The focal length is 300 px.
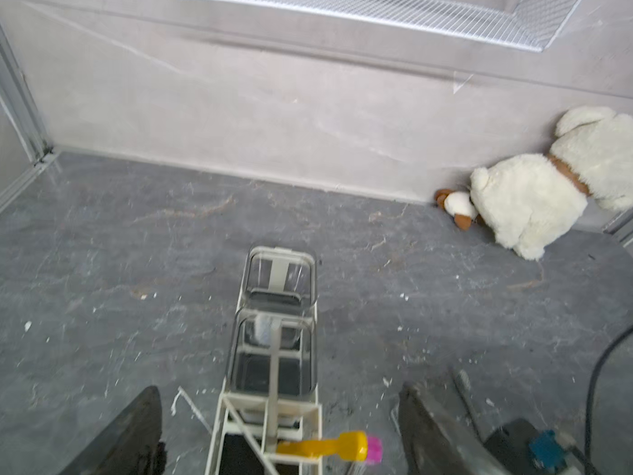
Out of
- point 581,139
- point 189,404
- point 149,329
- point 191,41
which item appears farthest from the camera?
point 581,139

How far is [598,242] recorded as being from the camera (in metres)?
0.65

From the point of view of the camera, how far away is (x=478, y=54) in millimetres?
484

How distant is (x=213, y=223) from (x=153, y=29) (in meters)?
0.30

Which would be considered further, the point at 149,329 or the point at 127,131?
the point at 127,131

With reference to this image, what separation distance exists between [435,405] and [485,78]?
55.1cm

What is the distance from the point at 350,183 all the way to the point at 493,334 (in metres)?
0.34

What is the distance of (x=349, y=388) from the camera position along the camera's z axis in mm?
368

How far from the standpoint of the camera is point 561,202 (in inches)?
20.36

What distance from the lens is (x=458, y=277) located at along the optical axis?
20.48 inches

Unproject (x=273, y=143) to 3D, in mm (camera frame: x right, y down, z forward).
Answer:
(-86, -169, 575)

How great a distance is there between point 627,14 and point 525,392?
0.49m

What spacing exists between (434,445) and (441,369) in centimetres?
37.2

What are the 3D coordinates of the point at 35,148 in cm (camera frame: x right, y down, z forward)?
(-56.3, -16.7, 54.4)

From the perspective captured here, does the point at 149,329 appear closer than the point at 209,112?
Yes

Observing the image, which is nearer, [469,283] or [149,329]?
[149,329]

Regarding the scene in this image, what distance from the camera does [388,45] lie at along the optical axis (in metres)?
0.47

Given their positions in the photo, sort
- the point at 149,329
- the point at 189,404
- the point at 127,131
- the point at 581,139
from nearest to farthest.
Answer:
1. the point at 189,404
2. the point at 149,329
3. the point at 581,139
4. the point at 127,131

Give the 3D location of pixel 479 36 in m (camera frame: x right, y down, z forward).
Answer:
(0.179, -0.211, 0.361)

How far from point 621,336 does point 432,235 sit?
28.5 centimetres

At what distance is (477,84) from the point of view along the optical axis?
512mm

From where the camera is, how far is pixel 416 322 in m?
0.45

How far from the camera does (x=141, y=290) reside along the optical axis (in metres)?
0.39
